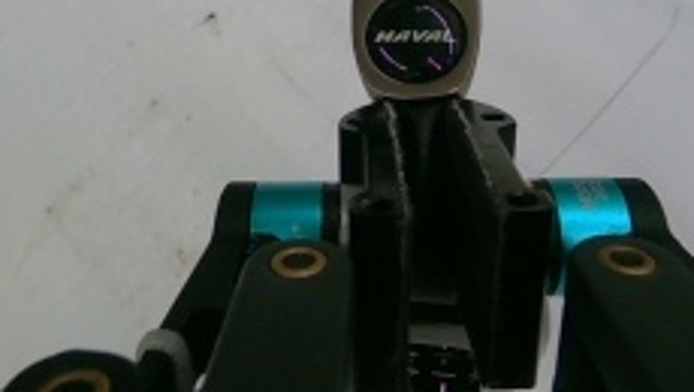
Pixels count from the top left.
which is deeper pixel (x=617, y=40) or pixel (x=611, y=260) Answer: As for pixel (x=617, y=40) and pixel (x=611, y=260), the farther away is pixel (x=617, y=40).
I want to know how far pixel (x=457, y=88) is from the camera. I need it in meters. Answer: Along the camera's viewing axis, pixel (x=457, y=88) is 0.108 m out.
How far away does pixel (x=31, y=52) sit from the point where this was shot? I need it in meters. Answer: From the look of it, pixel (x=31, y=52) is 0.334 m from the camera.
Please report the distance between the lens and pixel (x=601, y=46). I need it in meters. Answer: From the lens, pixel (x=601, y=46) is about 0.268 m away.
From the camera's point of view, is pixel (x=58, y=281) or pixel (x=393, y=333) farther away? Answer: Between pixel (x=393, y=333) and pixel (x=58, y=281), the one lying at greater depth is pixel (x=58, y=281).
